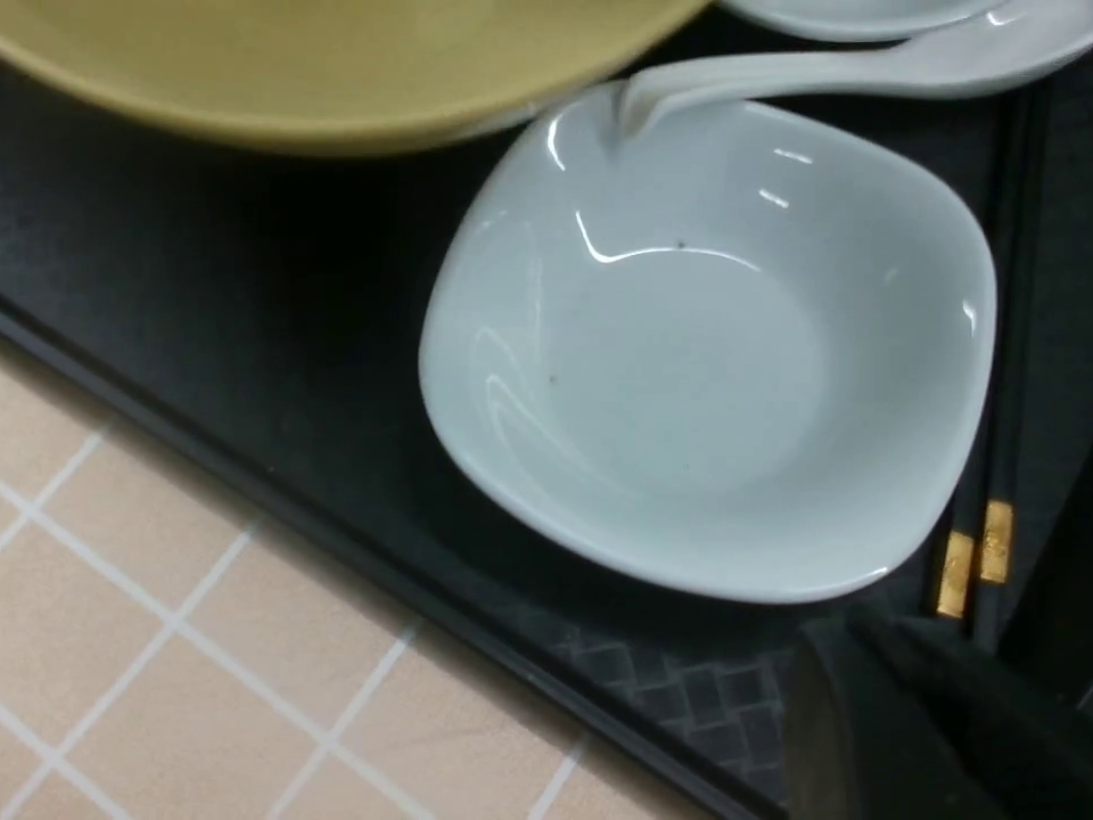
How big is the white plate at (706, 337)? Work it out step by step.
Physical size ≈ 12.6 cm
Opposite edges: (448, 256), (974, 432)
Size in the image = √((974 − 448)² + (432 − 256)²) = 555 px
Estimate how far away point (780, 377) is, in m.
0.258
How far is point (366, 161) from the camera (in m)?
0.291
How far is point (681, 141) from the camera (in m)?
0.266
